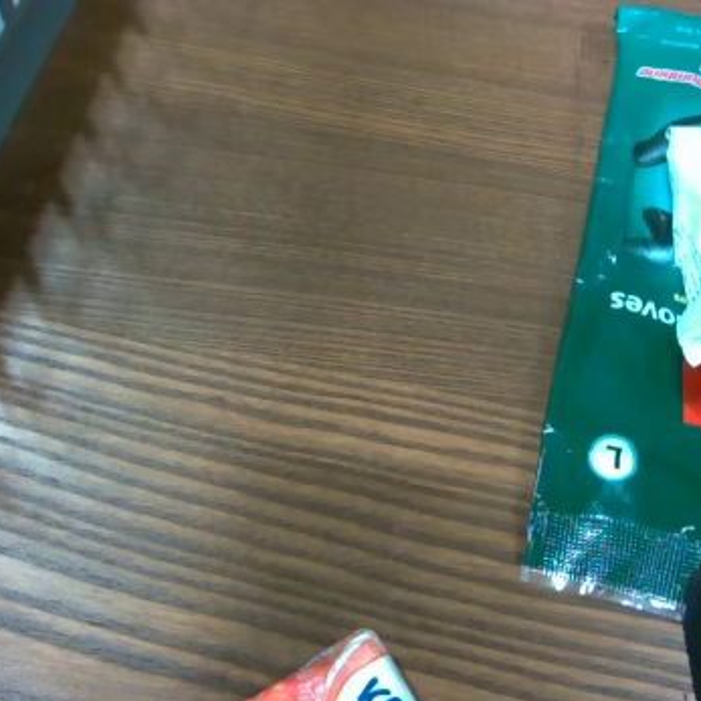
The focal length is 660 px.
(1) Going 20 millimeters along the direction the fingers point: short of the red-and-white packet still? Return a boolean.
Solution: True
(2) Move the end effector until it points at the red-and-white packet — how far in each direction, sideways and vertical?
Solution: 1 millimeter right, 82 millimeters down
